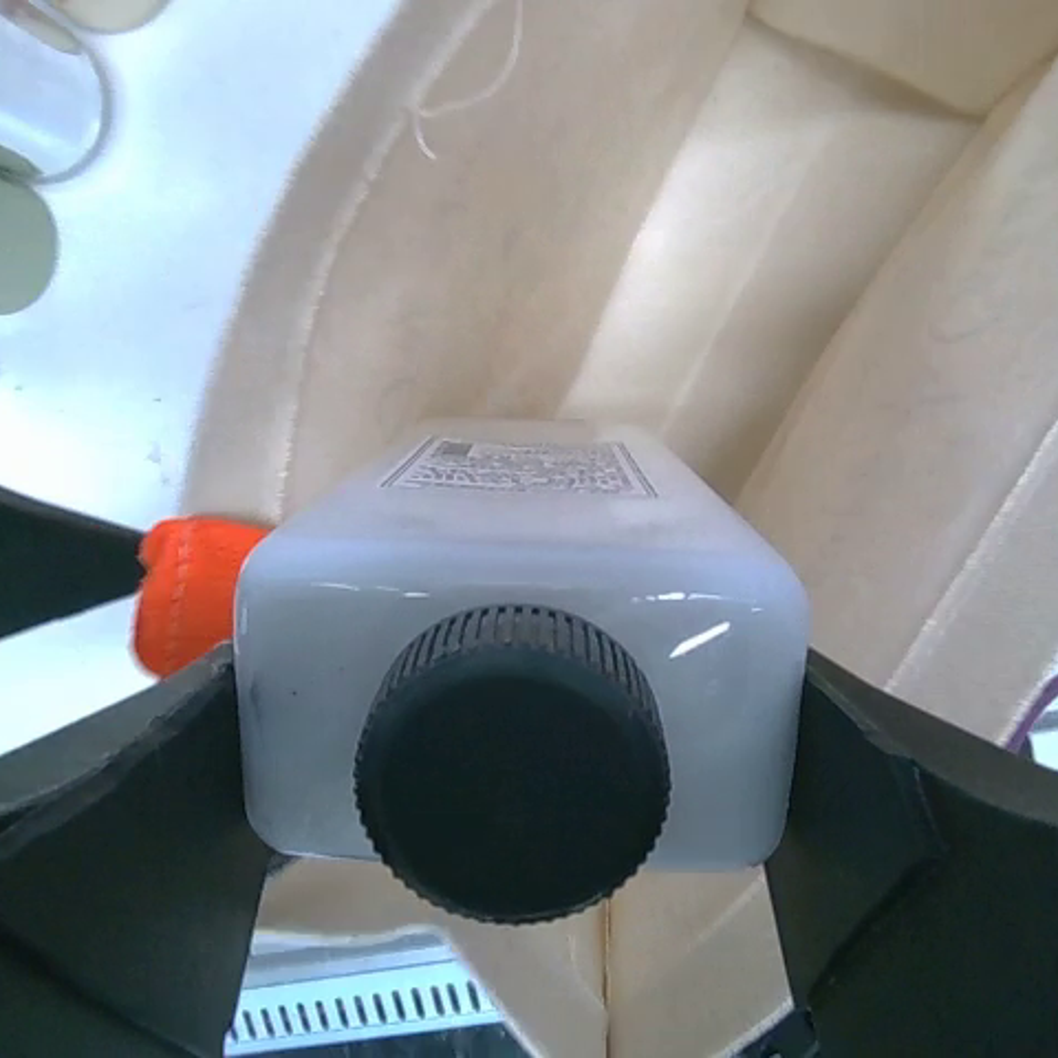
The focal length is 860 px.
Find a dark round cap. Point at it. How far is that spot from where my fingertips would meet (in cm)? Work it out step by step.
Where the fingertips would meet: pixel (517, 637), depth ~ 14.9 cm
Dark round cap: pixel (510, 754), depth ~ 8.8 cm
Ahead = object depth - fingertip depth = 8.8 - 14.9 = -6.1 cm
Right of the fingertips ~ 0.0 cm
Down from the fingertips ~ 0.5 cm
Straight-line distance = sqrt(ahead**2 + right**2 + down**2) = sqrt((-6.1)**2 + 0.0**2 + 0.5**2) = 6.1 cm
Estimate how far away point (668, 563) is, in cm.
10.2
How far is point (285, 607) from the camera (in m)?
0.103
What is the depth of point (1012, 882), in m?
0.064
